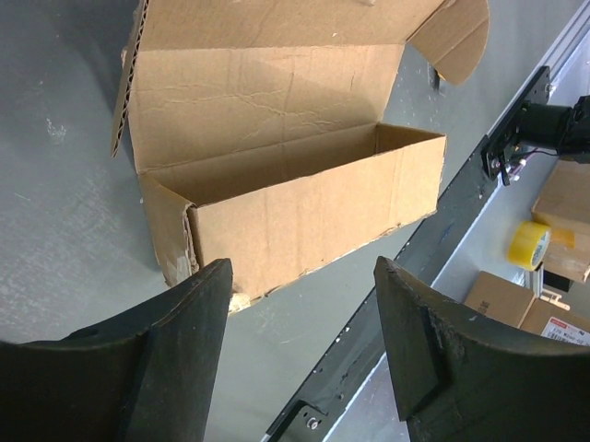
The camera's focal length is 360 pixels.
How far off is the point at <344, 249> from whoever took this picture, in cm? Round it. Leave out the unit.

26

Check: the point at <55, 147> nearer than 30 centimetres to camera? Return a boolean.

True

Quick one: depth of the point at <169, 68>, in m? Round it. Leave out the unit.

0.19

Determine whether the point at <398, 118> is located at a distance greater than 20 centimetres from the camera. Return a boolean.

True

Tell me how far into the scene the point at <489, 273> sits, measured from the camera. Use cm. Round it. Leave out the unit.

70

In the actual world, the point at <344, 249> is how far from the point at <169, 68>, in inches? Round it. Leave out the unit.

6

